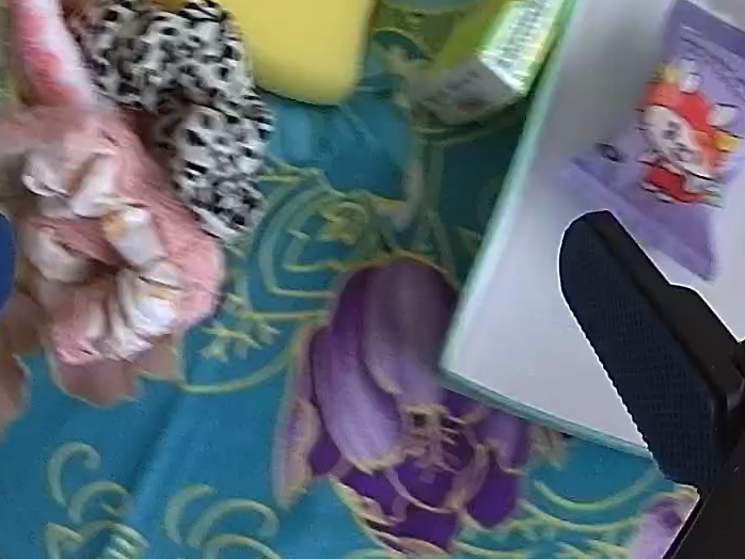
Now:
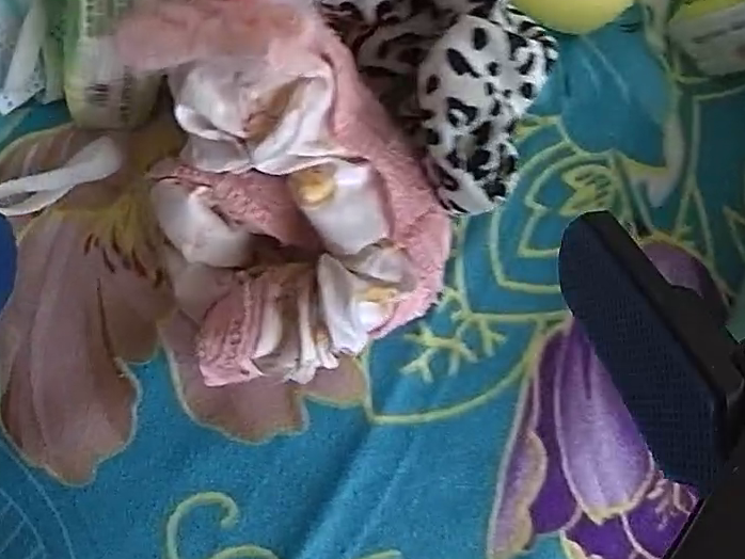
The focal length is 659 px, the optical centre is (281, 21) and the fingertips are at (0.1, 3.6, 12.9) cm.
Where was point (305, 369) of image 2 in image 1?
[123, 348]
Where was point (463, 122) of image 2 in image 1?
[198, 177]
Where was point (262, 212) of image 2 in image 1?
[88, 243]
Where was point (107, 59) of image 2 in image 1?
out of view
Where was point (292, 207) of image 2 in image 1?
[102, 238]
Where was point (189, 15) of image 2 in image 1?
[28, 118]
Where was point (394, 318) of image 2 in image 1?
[188, 314]
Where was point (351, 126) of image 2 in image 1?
[136, 184]
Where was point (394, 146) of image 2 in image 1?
[168, 195]
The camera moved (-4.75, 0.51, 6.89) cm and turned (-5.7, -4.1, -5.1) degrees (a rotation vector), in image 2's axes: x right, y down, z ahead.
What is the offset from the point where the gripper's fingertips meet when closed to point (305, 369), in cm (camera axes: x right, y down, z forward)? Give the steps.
In image 1: (123, 348)
Lens distortion: too large to triangulate
Estimated depth ≈ 12.1 cm
Right of the camera ≈ 0.5 cm
Down from the camera ≈ 7.1 cm
From the fingertips = (right, down, depth) - fingertips = (0.5, 7.1, 12.1) - (0.1, 3.6, 12.9) = (0.4, 3.5, -0.8) cm
Would closing now pinch that exact spot? no
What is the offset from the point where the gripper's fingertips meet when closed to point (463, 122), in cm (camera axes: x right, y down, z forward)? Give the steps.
In image 1: (198, 177)
Lens distortion: small
Corrected for the turn = (198, 177) rotated by (5.7, 4.1, 5.1) degrees = (236, 103)
Shift in x = 236 - 463 = -227 px
Pixels from centre = 236 - 281 = -45 px
Depth = (focal length · move right - pixels from centre · move ahead) / shift = (659 · (-4.75) - (-45) · 6.89) / (-227) = (-3130.25 - (-310.05)) / (-227) = -2820.2 / (-227) = 12.4 cm
Right of the camera = (x - centre x) · depth / focal length = (463 - 281) · 12.4 / 659 = 3.4 cm
Down from the camera = (y - centre y) · depth / focal length = (122 - 21) · 12.4 / 659 = 1.9 cm
From the fingertips = (right, down, depth) - fingertips = (3.4, 1.9, 12.4) - (0.1, 3.6, 12.9) = (3.3, -1.7, -0.5) cm
Would closing now pinch that exact spot? maybe
